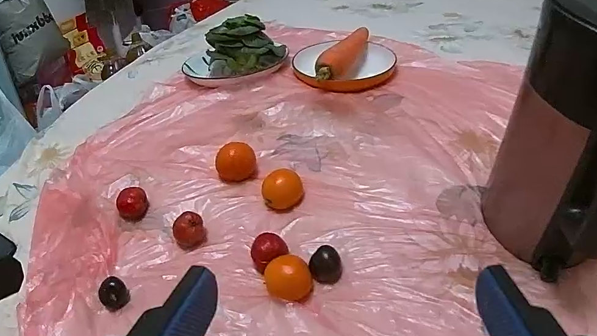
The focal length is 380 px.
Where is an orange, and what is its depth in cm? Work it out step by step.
Location: (287, 274)
Opposite edges: (280, 256), (295, 301)
Size in pixels = √((295 - 280)² + (301 - 256)²) = 47 px
Actual size ≈ 3.8 cm
Depth = focal length × actual size / size in pixels = 380 × 3.8 / 47 = 30.7 cm
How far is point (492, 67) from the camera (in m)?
0.605
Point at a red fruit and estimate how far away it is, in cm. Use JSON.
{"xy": [270, 246], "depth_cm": 30.4}
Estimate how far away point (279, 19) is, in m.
0.843
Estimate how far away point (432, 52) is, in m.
0.655
